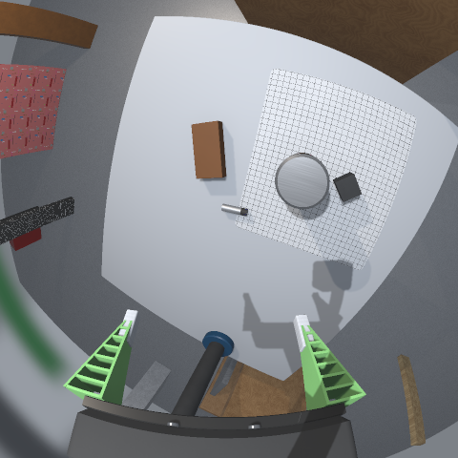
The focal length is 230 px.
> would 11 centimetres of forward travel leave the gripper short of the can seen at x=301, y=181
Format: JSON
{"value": true}
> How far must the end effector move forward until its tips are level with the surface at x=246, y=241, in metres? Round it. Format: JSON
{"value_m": 0.29}
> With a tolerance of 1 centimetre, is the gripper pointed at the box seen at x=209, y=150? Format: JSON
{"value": false}
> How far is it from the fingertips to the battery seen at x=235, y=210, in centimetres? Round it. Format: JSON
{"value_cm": 31}
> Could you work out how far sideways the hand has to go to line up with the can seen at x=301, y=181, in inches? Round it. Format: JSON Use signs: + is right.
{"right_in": 4}
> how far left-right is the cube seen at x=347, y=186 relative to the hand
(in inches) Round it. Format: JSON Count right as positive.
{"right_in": 8}
